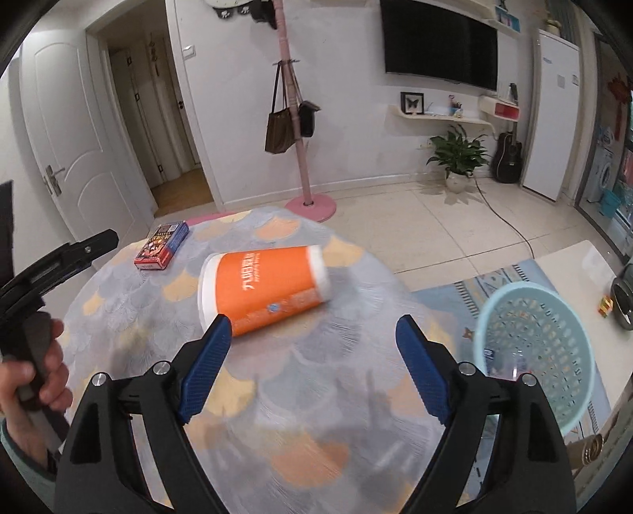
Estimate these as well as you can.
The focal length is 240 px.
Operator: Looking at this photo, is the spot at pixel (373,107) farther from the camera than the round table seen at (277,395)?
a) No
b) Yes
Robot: b)
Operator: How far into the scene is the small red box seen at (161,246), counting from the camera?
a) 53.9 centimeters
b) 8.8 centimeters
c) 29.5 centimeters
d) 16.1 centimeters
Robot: c)
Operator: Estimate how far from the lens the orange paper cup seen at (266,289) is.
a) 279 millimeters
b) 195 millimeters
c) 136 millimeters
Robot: b)
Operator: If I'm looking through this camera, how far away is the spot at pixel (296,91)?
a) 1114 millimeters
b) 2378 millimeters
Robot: a)
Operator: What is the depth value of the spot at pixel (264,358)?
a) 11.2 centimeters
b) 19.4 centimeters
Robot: b)
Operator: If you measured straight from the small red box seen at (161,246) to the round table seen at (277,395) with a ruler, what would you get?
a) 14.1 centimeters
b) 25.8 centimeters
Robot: b)
